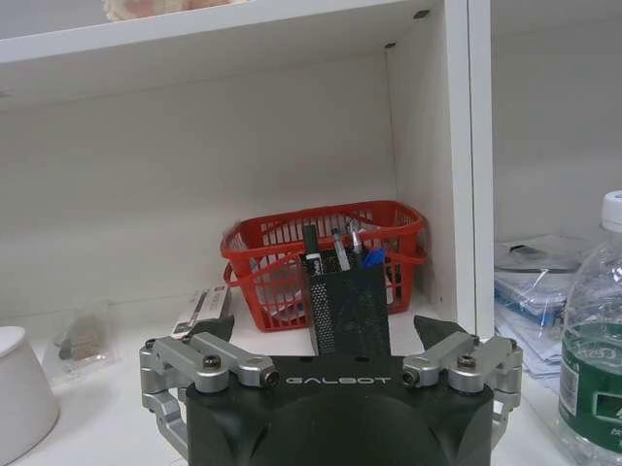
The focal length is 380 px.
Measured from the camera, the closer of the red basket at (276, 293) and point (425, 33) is point (425, 33).
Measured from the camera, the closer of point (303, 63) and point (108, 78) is point (108, 78).
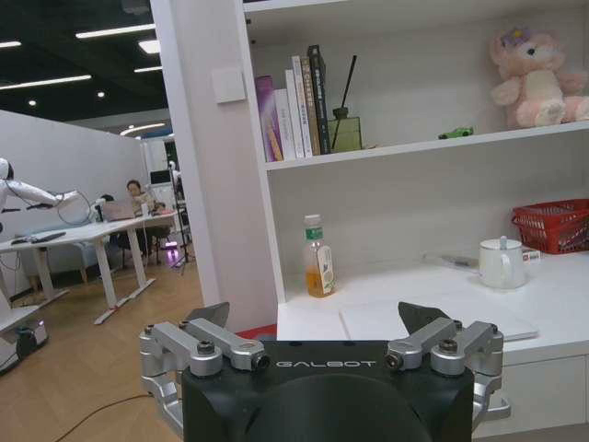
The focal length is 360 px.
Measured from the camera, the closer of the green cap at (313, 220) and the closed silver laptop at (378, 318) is the closed silver laptop.
